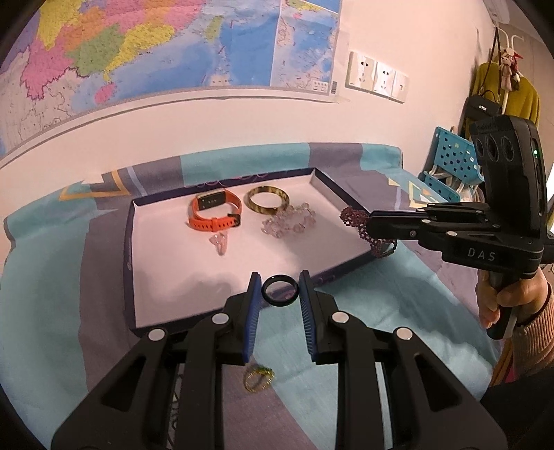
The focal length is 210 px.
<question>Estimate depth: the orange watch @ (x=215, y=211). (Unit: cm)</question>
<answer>28.1 centimetres or so.</answer>
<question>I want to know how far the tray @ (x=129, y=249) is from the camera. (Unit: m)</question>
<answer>Around 0.185 metres.</answer>
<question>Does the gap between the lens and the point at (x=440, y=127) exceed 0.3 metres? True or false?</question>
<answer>true</answer>
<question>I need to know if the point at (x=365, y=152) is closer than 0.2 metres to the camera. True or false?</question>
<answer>false</answer>
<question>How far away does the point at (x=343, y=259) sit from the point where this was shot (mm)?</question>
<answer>245 millimetres, roughly.</answer>
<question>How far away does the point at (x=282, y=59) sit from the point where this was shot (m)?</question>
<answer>0.290 metres from the camera.</answer>
